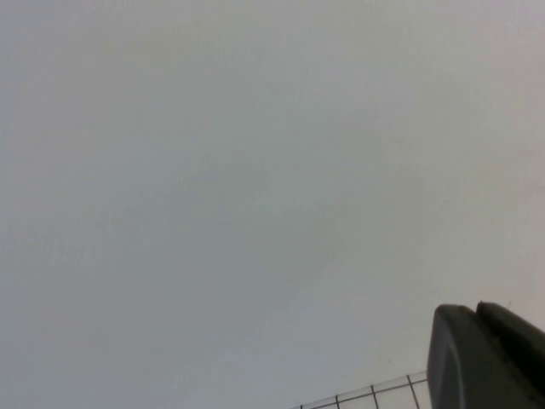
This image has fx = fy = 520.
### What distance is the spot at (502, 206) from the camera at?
0.497 m

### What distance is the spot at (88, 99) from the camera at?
0.362 m

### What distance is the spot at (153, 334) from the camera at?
0.527 m

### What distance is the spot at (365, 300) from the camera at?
0.545 m

